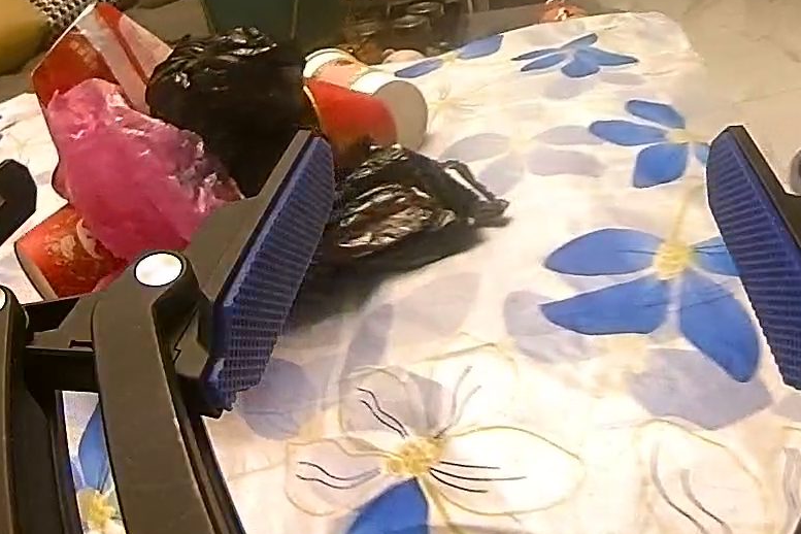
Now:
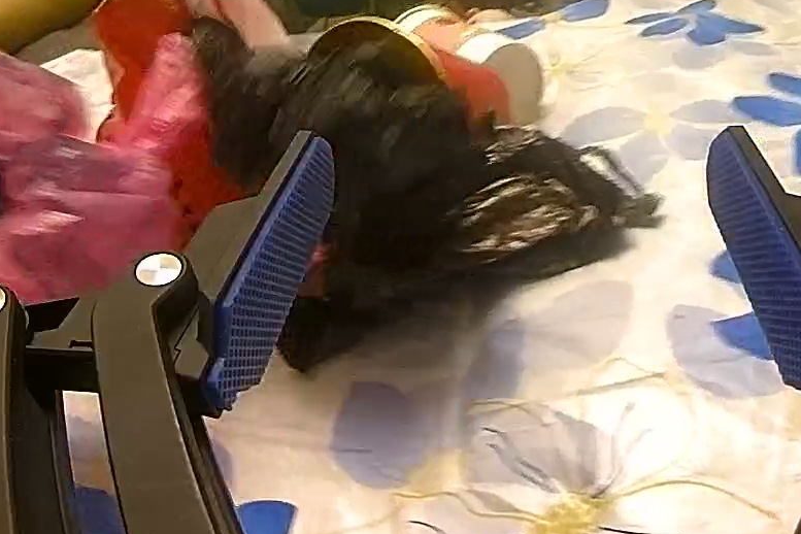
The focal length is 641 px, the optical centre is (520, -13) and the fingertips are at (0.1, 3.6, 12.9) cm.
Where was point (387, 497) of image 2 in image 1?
[283, 445]
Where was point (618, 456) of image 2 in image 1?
[456, 406]
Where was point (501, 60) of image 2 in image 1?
[390, 96]
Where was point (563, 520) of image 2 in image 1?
[412, 456]
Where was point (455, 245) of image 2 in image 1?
[336, 242]
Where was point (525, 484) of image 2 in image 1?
[385, 429]
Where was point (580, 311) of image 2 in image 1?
[437, 296]
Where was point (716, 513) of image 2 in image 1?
[529, 452]
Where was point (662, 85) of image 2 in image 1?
[530, 113]
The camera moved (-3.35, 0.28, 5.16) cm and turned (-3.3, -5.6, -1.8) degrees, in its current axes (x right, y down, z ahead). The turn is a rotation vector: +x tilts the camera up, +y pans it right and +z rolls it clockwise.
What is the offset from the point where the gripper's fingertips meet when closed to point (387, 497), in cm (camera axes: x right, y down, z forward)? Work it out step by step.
Match in image 1: (283, 445)
Lens distortion: large, but it has little effect on this depth
Without the rotation = (283, 445) rotated by (3.3, 5.6, 1.8) degrees = (347, 373)
Shift in y = 373 − 497 = -124 px
Pixels from centre = 373 − (-13) = 386 px
Depth = (focal length × move down − pixels from centre × move ahead) ÷ shift = (641 × 0.28 − 386 × 5.16) ÷ (-124) = (179.48 − 1991.76) ÷ (-124) = -1812.28 ÷ (-124) = 14.6 cm
Right of the camera ≈ -4.1 cm
Down from the camera ≈ 15.6 cm
Offset = (right, down, depth) − fingertips = (-4.1, 15.6, 14.6) − (0.1, 3.6, 12.9) = (-4.2, 12.0, 1.7) cm
If I closed now, would that point be between the fingertips? no
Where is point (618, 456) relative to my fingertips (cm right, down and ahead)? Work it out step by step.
Match in image 1: (456, 406)
Lens distortion: too large to triangulate
Estimated depth ≈ 13.5 cm
Right of the camera ≈ 2.6 cm
Down from the camera ≈ 12.5 cm
Offset = (right, down, depth) − fingertips = (2.6, 12.5, 13.5) − (0.1, 3.6, 12.9) = (2.5, 8.9, 0.6) cm
If I closed now, would that point be between the fingertips? no
